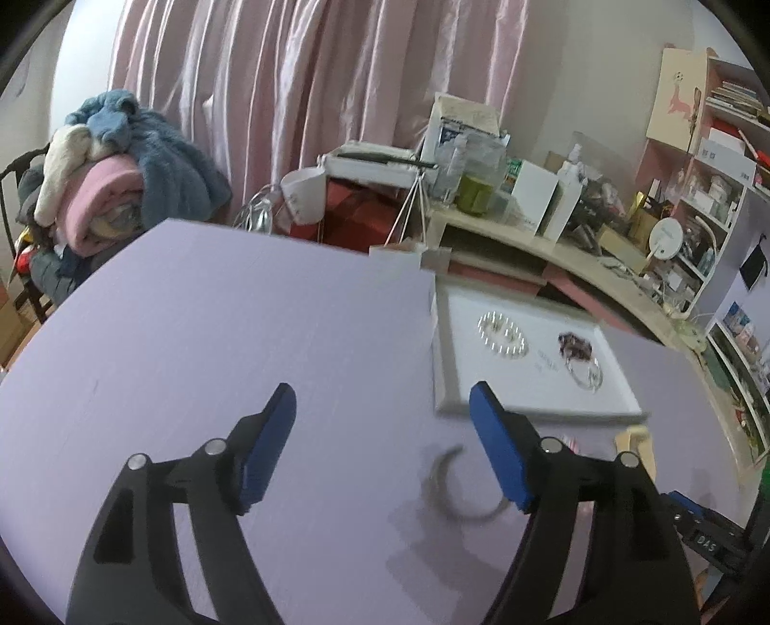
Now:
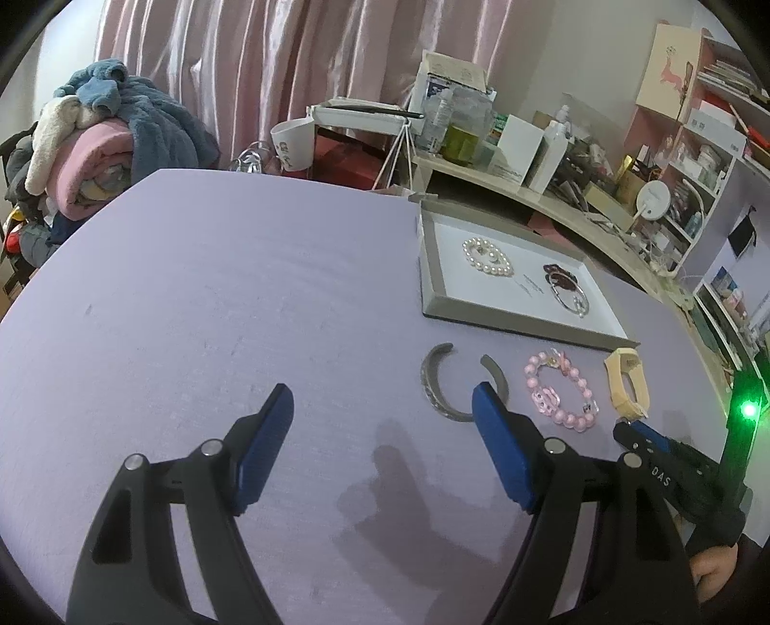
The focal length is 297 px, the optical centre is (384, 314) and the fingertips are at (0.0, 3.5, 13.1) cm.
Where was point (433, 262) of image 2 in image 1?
[446, 347]
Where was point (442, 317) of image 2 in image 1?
[454, 413]
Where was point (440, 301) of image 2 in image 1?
[452, 398]
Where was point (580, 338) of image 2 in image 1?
[591, 419]
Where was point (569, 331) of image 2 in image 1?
[580, 417]
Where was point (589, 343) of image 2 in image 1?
[600, 421]
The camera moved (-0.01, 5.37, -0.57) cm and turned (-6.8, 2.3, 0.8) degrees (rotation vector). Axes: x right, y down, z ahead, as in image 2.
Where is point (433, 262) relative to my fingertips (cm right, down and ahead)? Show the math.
Match in image 1: (446, 347)
Lens distortion: small
Corrected for the turn = (446, 347) rotated by (6.8, -2.3, -0.8) degrees = (434, 311)
Parallax in y = 311 − 262 = 49 px
Pixels from centre = 311 − 314 = -3 px
Depth = (focal length × move down − pixels from centre × move ahead) ÷ parallax = (297 × 5.37 − (-3) × (-0.57)) ÷ 49 = (1594.89 − 1.71) ÷ 49 = 1593.18 ÷ 49 = 32.5 cm
Right of the camera ≈ 5.5 cm
Down from the camera ≈ -5.8 cm
From the fingertips = (right, down, depth) − fingertips = (5.5, -5.8, 32.5) − (0.0, 3.5, 13.1) = (5.5, -9.3, 19.4) cm
Between the fingers? no
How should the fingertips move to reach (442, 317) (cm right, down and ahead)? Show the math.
Match in image 1: (454, 413)
Lens distortion: too large to triangulate
Depth ≈ 26.1 cm
Right of the camera = (x − centre x) × depth ÷ focal length = (442 − 384) × 26.1 ÷ 297 = 5.1 cm
Down from the camera = (y − centre y) × depth ÷ focal length = (317 − 314) × 26.1 ÷ 297 = 0.3 cm
From the fingertips = (right, down, depth) − fingertips = (5.1, 0.3, 26.1) − (0.0, 3.5, 13.1) = (5.1, -3.2, 13.0) cm
Between the fingers? no
